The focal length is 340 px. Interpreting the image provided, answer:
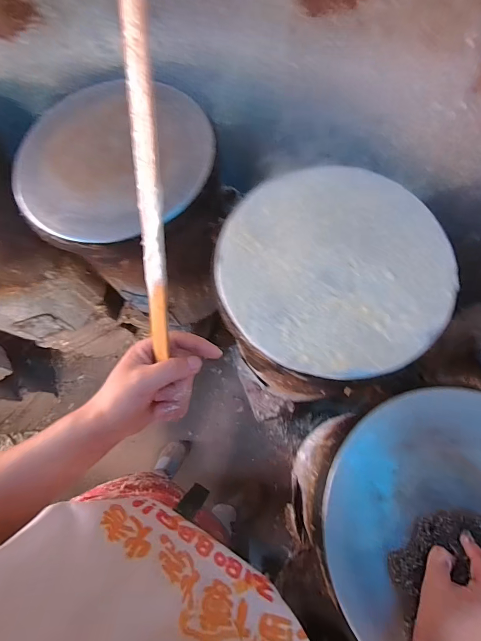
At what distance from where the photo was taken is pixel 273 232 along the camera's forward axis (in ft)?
1.86

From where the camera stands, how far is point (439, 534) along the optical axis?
1.391ft

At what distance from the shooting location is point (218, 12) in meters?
0.67

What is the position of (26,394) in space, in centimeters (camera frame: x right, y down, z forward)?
(-77.3, 26.7, 122.7)

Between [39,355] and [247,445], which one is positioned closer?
[247,445]

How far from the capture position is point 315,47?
2.262 feet

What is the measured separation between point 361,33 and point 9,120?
832mm

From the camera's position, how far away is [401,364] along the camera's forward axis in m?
0.50

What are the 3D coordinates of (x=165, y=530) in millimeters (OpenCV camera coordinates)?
(-64, 181, 294)

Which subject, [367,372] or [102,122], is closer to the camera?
[367,372]

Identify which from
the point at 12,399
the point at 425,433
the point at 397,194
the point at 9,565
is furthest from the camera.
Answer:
the point at 12,399

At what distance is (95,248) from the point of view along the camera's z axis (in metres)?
0.61

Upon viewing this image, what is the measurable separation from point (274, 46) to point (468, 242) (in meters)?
0.71

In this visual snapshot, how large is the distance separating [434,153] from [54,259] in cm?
95.0

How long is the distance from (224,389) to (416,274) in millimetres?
958

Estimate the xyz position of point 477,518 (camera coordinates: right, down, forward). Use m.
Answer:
(0.295, 0.246, 0.423)

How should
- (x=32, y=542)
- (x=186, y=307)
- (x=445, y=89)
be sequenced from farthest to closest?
(x=186, y=307) > (x=445, y=89) > (x=32, y=542)

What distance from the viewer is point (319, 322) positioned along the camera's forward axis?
1.706 feet

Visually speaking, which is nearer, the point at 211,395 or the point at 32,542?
the point at 32,542

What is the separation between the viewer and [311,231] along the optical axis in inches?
22.20

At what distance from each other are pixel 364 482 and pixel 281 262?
0.34 meters

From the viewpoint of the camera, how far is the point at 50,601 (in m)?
0.19

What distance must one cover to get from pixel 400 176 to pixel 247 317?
63.3 cm
